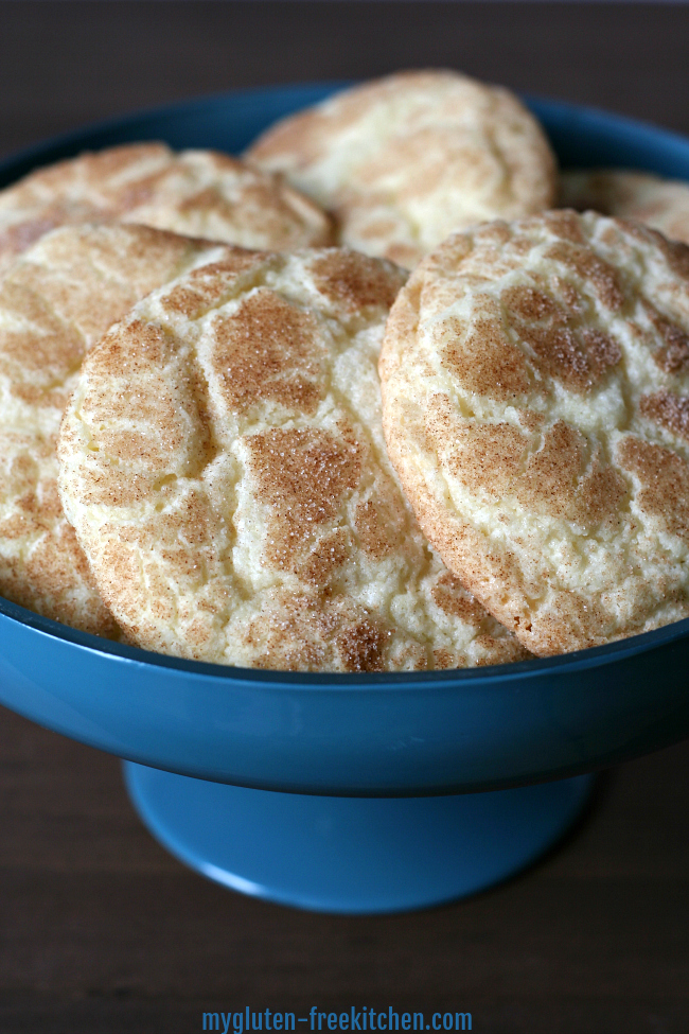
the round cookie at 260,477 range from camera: 27 centimetres.
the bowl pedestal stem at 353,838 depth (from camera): 32 centimetres.
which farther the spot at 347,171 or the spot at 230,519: The spot at 347,171.
